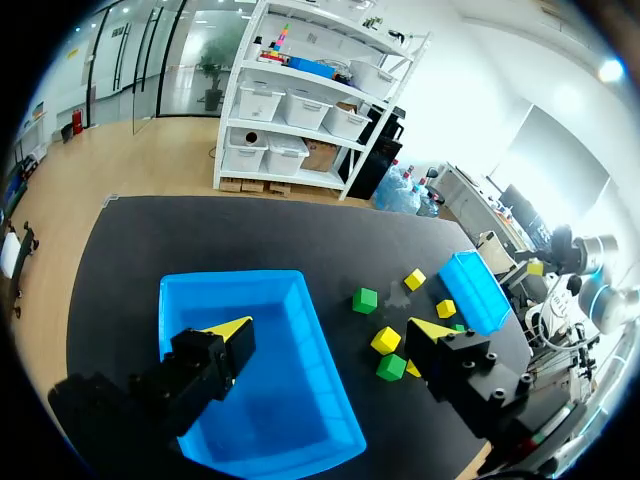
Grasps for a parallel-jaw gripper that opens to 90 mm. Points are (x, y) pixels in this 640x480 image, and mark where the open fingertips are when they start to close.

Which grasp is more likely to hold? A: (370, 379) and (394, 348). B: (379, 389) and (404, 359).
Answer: B

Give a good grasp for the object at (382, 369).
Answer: [[369, 366], [400, 383]]

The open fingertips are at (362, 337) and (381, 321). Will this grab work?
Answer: No

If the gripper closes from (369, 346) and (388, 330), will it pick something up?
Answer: Yes

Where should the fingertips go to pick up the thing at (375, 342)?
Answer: [[370, 332], [394, 352]]

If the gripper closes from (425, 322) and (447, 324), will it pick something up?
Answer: No

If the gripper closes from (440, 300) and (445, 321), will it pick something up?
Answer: Yes

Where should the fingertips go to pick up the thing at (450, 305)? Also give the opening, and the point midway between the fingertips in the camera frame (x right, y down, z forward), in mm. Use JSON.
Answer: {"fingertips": [[437, 300], [449, 321]], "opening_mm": 59, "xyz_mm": [254, 148, 403]}

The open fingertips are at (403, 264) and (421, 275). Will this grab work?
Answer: No

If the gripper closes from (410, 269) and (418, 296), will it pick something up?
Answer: Yes

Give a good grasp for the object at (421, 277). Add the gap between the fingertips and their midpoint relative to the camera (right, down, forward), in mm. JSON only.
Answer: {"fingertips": [[402, 276], [421, 286]], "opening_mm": 54, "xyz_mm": [177, 81, 424]}

